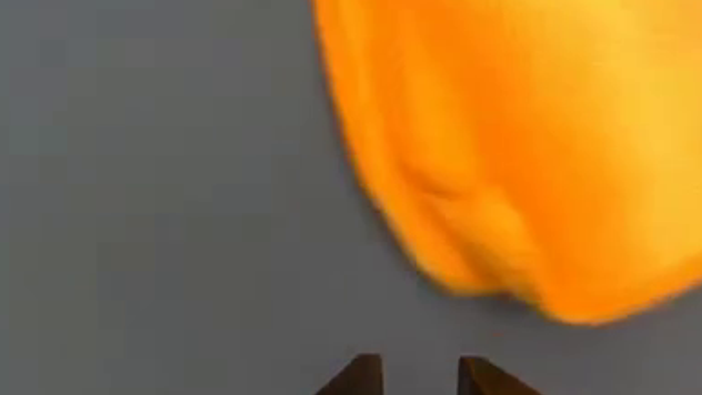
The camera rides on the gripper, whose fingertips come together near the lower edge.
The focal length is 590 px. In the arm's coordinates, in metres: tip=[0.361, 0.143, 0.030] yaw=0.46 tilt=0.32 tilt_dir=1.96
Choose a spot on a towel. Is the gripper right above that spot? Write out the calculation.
Towel: at (642, 117)
Where the gripper would land: (402, 353)
Gap right in the image ~ 0.055 m
Gap up in the image ~ 0.055 m
Image right, in the arm's axes = (cos(yaw), sin(yaw)) = (cos(0.46), sin(0.46)) = (0.896, 0.444)
Image up, in the arm's axes = (-sin(yaw), cos(yaw)) = (-0.444, 0.896)
Move = gap right * image right + gap up * image up = 0.055 * (0.896, 0.444) + 0.055 * (-0.444, 0.896) = (0.025, 0.074) m
Target = tip + move = (0.361, 0.143) + (0.025, 0.074) = (0.386, 0.217) m
Length of the move = sqrt(0.025**2 + 0.074**2) = 0.078 m
Lined up (within 0.02 m)? 0.078 >= 0.02, so no
